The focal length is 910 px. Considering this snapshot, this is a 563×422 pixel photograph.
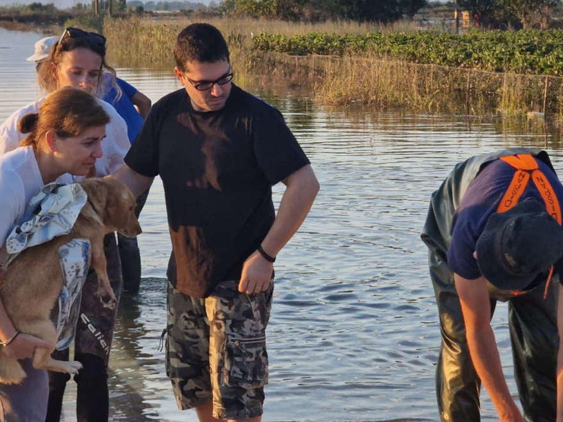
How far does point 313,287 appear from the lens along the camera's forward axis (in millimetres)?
7701

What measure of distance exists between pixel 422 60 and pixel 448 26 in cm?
2830

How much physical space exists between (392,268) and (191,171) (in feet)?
14.9

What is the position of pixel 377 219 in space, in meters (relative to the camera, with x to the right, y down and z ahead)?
(1.04, 0.09, 9.95)

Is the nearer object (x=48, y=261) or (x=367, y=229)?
(x=48, y=261)

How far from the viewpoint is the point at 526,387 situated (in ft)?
13.5

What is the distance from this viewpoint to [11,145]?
13.2 ft

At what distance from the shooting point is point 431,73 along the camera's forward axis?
20.9 m

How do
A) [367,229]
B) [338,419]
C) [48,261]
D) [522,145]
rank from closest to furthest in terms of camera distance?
[48,261] → [338,419] → [367,229] → [522,145]

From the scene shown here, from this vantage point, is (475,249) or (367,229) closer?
(475,249)

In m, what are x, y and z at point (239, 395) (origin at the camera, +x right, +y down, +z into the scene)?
(-0.18, 0.78, 3.86)

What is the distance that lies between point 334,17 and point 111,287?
156 feet

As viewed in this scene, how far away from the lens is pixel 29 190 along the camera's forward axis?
338 centimetres

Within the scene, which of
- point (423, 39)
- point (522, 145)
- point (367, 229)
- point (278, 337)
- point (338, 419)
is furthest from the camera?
point (423, 39)

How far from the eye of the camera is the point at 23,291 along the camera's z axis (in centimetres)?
334

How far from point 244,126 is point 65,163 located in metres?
0.76

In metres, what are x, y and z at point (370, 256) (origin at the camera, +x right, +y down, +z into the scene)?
(0.83, 0.42, 8.58)

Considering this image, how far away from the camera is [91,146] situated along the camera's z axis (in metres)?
3.52

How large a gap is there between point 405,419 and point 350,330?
5.14ft

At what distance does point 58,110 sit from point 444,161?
10275mm

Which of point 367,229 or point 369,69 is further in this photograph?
point 369,69

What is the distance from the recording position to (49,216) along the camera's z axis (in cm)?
331

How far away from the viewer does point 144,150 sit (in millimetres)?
4149
